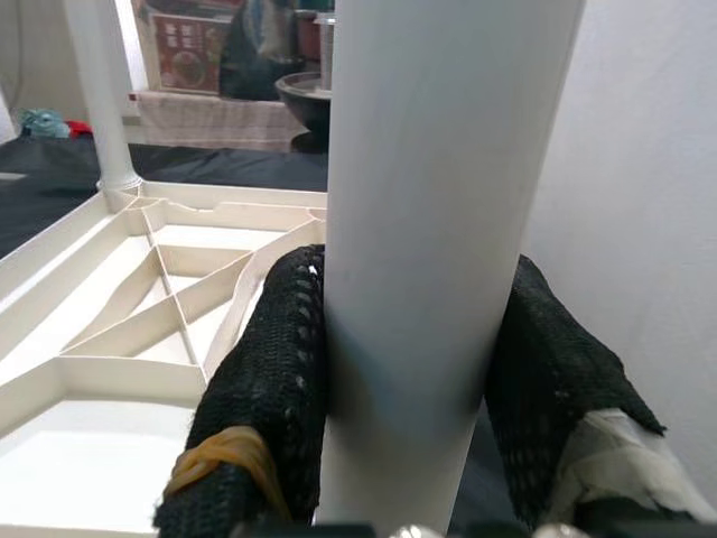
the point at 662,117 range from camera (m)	0.34
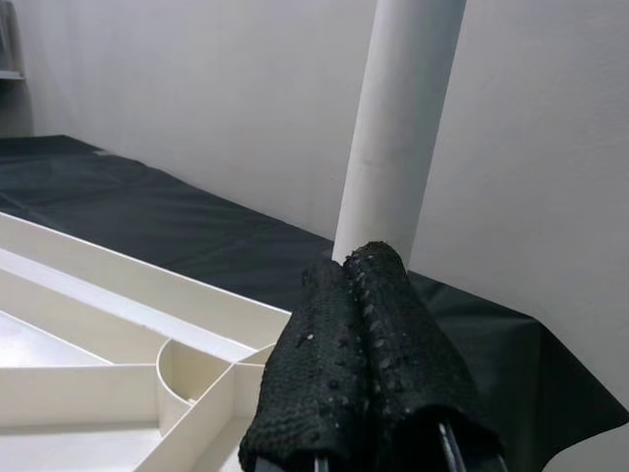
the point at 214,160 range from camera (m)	0.78
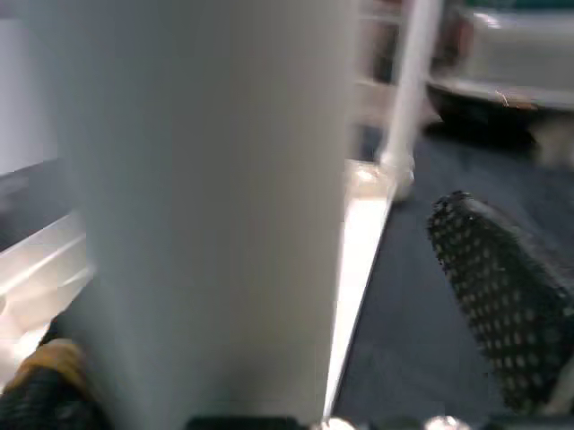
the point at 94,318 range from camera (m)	0.07
